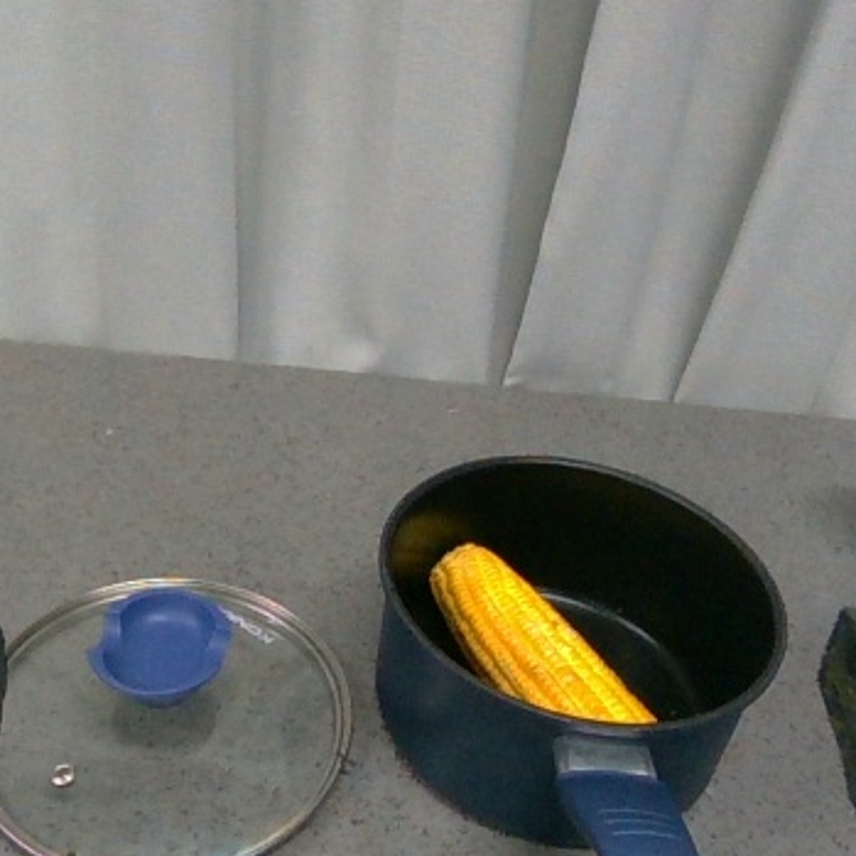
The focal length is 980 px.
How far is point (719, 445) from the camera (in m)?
0.671
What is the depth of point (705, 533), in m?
0.449
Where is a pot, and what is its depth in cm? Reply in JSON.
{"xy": [668, 592], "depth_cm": 47.4}
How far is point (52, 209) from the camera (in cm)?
67.3
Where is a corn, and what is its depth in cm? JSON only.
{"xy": [526, 651], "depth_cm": 40.9}
